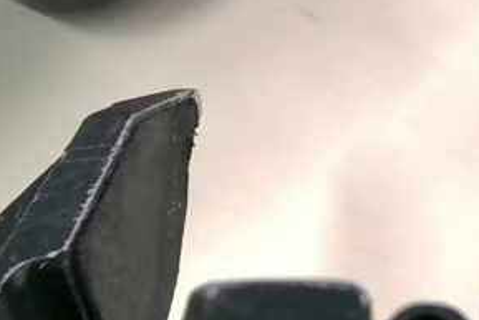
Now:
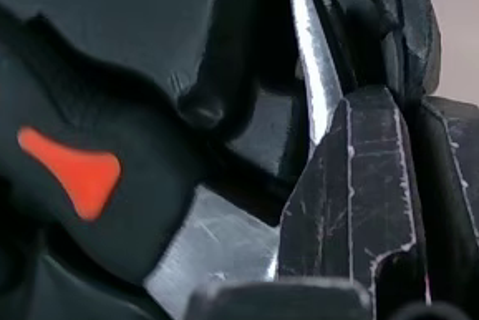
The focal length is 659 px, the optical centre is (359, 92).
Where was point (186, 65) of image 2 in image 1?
out of view
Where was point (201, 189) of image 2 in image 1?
out of view
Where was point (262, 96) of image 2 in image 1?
out of view
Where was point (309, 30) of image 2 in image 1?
out of view
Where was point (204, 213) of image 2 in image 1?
out of view
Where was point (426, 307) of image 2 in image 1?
on the gripper
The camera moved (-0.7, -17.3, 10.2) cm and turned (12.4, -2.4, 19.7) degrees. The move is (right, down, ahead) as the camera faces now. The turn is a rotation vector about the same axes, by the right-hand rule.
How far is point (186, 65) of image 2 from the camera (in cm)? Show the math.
Match in image 1: out of view, so can't triangulate
Estimated depth ≈ 12.6 cm
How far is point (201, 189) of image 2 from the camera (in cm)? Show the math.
Match in image 1: out of view, so can't triangulate
Estimated depth ≈ 12.5 cm
